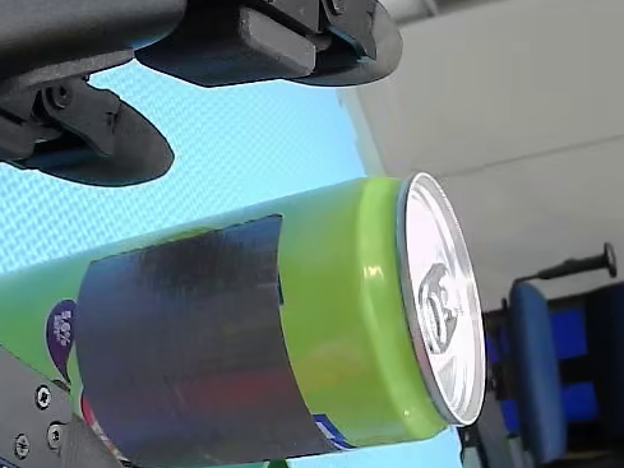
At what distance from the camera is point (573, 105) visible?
2.364 metres

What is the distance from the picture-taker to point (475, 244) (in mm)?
2643

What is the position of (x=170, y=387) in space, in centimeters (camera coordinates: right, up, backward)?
(-2.8, -3.1, -16.9)

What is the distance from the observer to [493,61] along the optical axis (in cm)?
240.3

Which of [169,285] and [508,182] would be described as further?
[508,182]

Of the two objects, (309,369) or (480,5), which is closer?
(309,369)

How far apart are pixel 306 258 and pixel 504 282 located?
2570mm

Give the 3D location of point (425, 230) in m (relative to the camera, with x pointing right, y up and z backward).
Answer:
(0.023, 0.001, -0.172)

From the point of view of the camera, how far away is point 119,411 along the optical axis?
17.5 cm

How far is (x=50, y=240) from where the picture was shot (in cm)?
27.9

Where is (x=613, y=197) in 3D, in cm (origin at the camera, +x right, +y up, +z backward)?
(91.0, 12.1, -242.1)

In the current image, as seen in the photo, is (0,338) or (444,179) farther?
(444,179)

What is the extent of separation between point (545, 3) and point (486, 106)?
0.377 metres

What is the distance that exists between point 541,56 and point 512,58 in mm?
90

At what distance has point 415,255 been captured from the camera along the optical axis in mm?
163

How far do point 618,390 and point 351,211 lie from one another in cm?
235.5

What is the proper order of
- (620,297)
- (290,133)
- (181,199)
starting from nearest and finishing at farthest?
(181,199), (290,133), (620,297)

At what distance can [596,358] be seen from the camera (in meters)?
2.372

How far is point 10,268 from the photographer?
0.255 meters

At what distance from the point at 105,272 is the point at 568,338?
268.6cm

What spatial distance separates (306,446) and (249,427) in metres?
0.013

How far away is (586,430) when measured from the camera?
3.149 meters

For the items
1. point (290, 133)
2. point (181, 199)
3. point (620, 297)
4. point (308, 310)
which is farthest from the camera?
point (620, 297)
